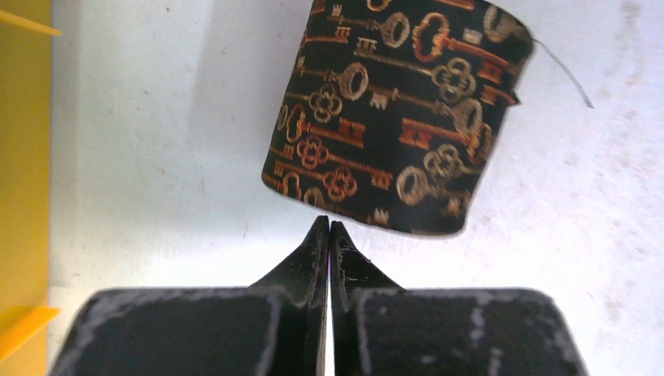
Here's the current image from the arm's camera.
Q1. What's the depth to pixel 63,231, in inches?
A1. Approximately 6.3 inches.

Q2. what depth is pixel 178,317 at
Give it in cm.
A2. Approximately 3.3 centimeters.

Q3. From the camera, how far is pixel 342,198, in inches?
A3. Approximately 4.1 inches.

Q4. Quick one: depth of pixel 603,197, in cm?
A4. Approximately 19.3 centimeters.

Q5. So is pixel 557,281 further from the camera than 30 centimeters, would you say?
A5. No.

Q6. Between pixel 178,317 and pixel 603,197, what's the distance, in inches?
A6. Approximately 9.3 inches.

